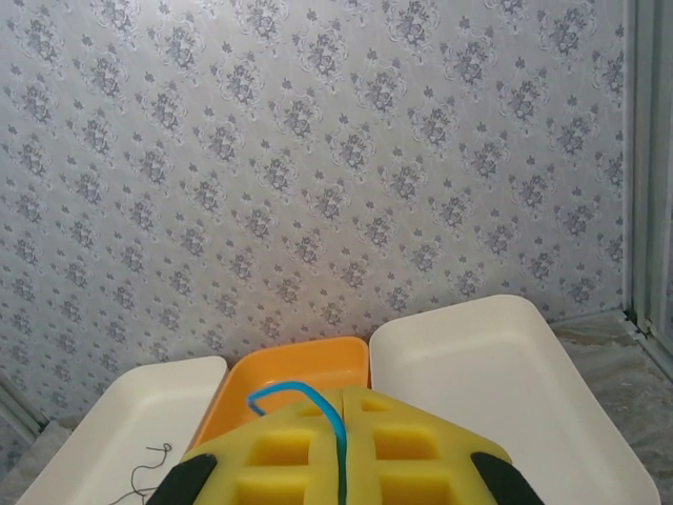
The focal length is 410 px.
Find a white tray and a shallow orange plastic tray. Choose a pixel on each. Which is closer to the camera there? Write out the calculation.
White tray: at (482, 363), depth ≈ 63.5 cm
Shallow orange plastic tray: at (328, 363), depth ≈ 70.6 cm
Comparison: 63.5 < 70.6
Answer: white tray
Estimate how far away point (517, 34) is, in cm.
49.4
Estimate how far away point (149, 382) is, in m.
0.798
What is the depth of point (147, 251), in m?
0.675
